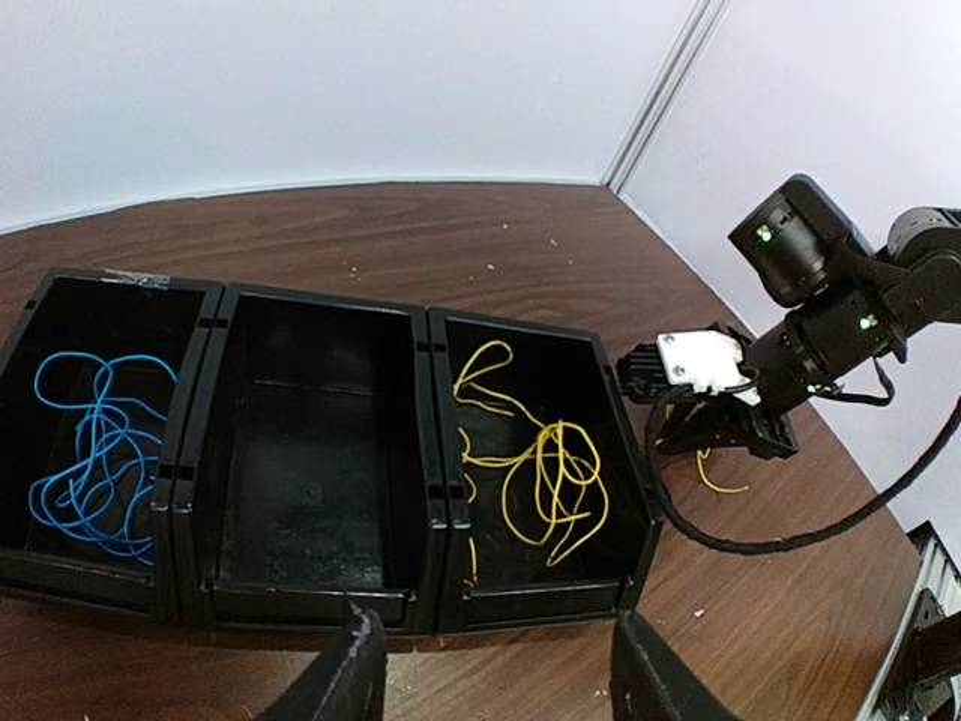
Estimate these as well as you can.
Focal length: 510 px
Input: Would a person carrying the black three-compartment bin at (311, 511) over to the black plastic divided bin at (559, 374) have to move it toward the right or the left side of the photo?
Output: right
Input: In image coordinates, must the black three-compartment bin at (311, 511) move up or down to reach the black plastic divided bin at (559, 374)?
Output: up
